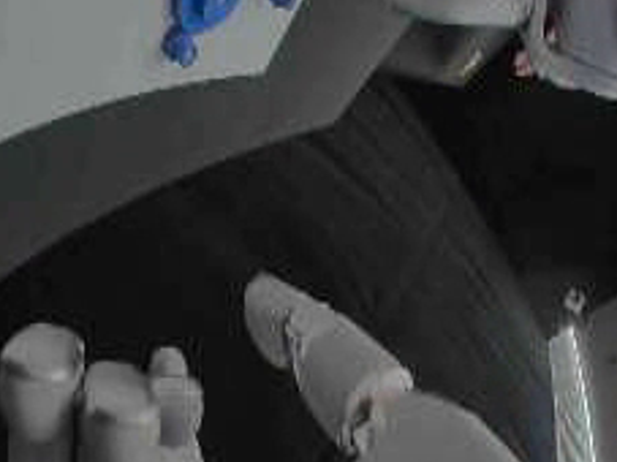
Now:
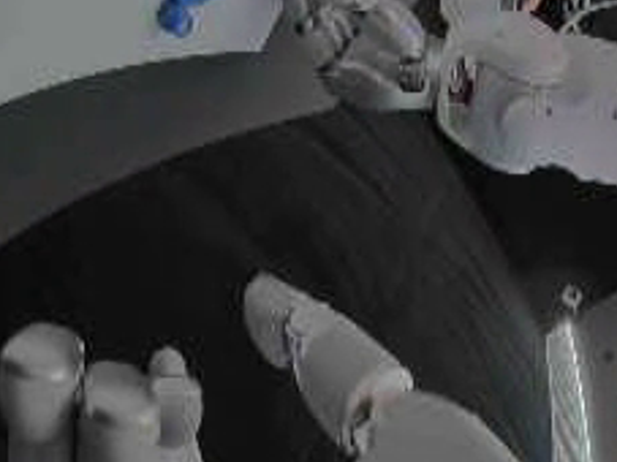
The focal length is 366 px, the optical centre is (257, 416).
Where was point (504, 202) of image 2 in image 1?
[505, 209]
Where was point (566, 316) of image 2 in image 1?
[569, 320]
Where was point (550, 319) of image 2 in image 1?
[553, 322]
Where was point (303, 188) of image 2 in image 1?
[305, 199]
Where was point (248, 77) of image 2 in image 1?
[252, 99]
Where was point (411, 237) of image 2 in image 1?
[414, 245]
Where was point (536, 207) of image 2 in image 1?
[538, 211]
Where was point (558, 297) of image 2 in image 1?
[561, 301]
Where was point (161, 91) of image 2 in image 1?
[167, 115]
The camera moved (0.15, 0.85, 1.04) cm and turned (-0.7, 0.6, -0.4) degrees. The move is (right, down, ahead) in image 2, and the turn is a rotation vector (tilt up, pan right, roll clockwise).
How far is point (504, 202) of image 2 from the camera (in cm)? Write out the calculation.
Same point in image 1: (505, 209)
Lens distortion: too large to triangulate
Depth: about 241.2 cm
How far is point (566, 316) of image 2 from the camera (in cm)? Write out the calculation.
Same point in image 1: (569, 320)
Lens distortion: too large to triangulate
Depth: about 254.0 cm
